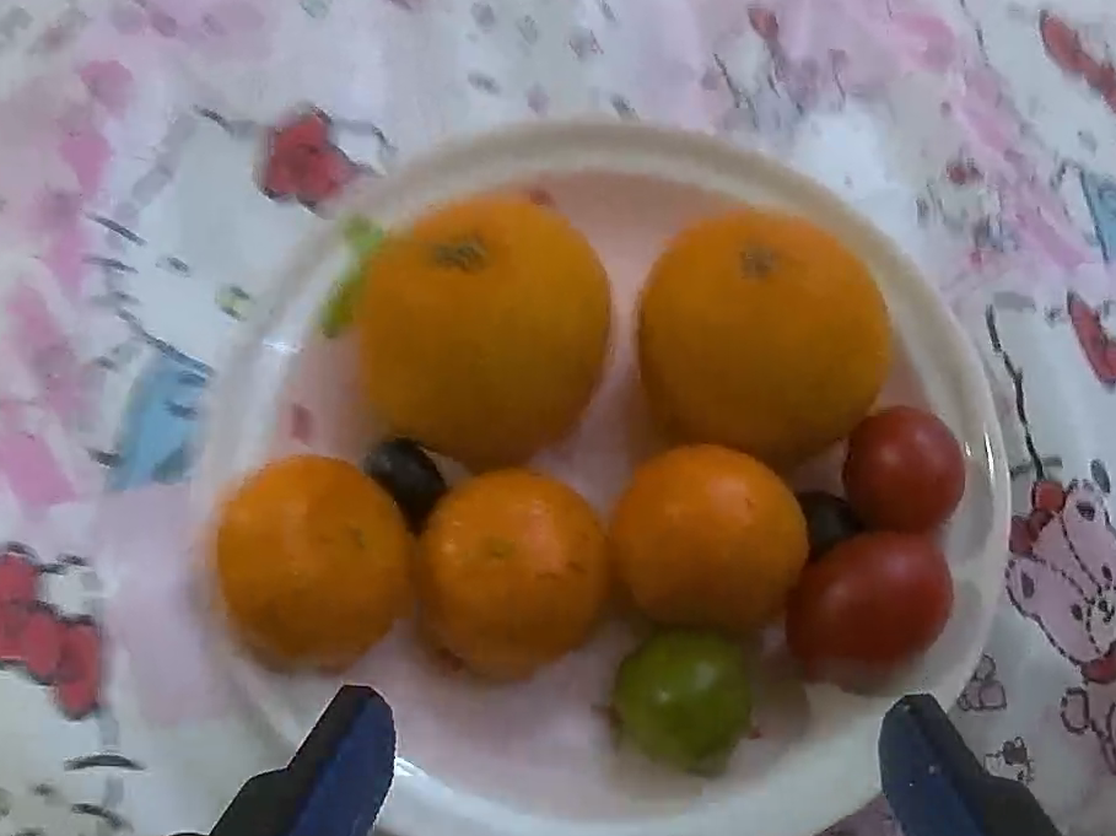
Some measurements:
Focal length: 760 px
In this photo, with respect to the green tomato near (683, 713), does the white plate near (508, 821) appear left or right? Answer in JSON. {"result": "left"}
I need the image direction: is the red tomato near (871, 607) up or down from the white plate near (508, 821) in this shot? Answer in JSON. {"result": "up"}
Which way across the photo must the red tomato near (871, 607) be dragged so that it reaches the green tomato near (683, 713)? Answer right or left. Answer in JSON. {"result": "left"}
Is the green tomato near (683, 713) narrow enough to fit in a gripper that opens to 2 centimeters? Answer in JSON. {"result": false}
